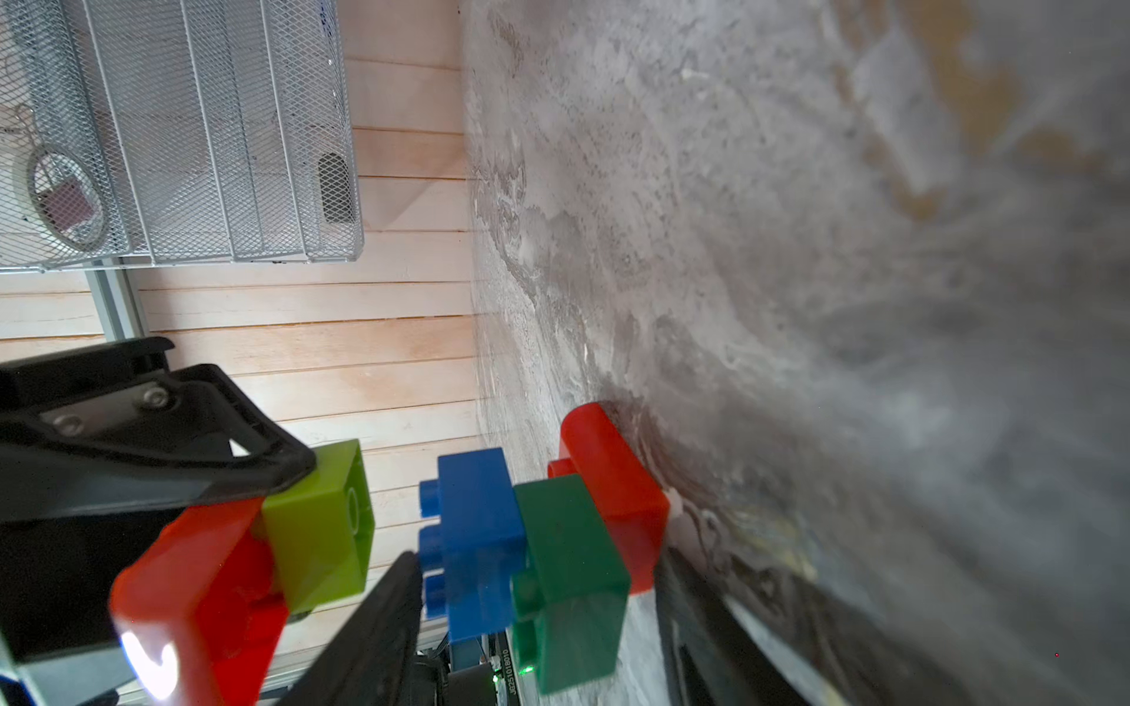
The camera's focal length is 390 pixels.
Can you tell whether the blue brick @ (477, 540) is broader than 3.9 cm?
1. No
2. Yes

1

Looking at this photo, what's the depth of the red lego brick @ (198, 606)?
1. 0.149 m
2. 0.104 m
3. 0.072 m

3

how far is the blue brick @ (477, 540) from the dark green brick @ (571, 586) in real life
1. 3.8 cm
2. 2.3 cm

2

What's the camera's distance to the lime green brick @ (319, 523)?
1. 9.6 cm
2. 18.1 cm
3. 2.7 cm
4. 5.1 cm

1

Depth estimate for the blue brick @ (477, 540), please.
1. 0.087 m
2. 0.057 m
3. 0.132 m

1

